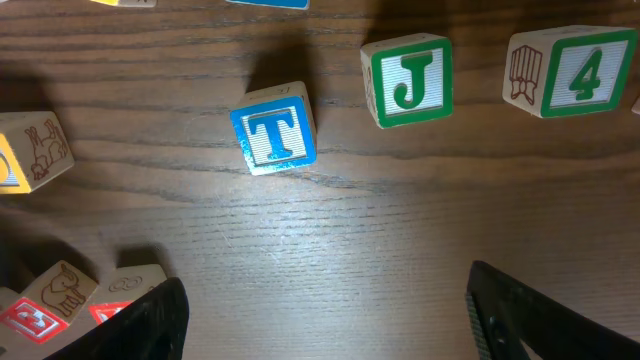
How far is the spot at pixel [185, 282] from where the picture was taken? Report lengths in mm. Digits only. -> 211
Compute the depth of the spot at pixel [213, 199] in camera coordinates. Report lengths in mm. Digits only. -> 182
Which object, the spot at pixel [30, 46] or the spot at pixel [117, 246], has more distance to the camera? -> spot at pixel [117, 246]
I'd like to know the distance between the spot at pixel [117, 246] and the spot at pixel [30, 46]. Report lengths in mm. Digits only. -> 114
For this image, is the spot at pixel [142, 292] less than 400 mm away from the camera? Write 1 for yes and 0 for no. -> 1
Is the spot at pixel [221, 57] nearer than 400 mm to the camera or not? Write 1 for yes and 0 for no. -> 1
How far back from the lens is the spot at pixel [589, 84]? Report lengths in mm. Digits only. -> 123
